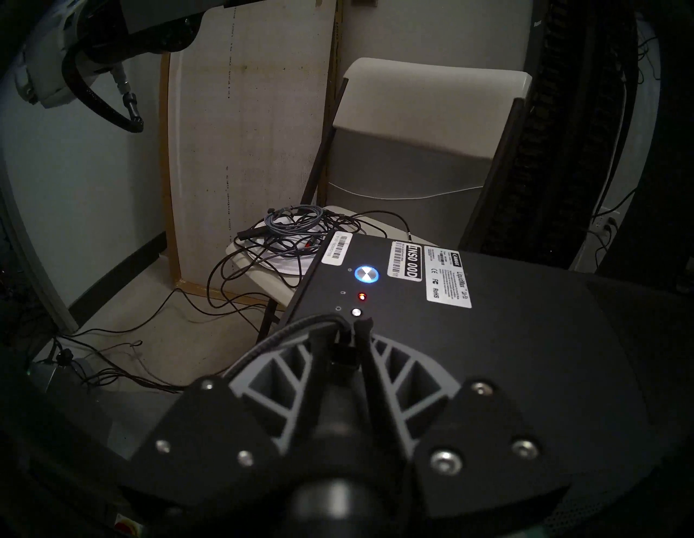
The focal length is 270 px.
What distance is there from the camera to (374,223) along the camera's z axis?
2.428 feet

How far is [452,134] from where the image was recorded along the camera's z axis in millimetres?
582

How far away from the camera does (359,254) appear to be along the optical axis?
21.3 centimetres

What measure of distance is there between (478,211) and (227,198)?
84.0cm

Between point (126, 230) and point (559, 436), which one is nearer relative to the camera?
point (559, 436)

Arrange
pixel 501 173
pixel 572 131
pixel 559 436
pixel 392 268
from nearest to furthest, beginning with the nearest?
pixel 559 436
pixel 392 268
pixel 501 173
pixel 572 131

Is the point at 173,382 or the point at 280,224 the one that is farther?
the point at 173,382

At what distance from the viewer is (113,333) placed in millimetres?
859

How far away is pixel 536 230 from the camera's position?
2.715ft

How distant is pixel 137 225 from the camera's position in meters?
1.10

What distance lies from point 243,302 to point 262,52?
35.08 inches

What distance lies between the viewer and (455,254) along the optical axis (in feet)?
0.72

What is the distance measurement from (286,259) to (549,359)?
484mm

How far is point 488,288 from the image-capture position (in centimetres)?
18.6

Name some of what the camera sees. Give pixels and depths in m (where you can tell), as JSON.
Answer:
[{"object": "cable", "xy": [344, 357]}, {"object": "workstation", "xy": [507, 357], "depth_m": 0.138}]

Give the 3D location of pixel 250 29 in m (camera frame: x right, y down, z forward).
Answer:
(-0.292, -0.729, 0.704)

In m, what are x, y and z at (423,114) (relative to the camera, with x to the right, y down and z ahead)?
(0.197, -0.360, 0.613)

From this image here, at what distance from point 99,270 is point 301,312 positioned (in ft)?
4.10
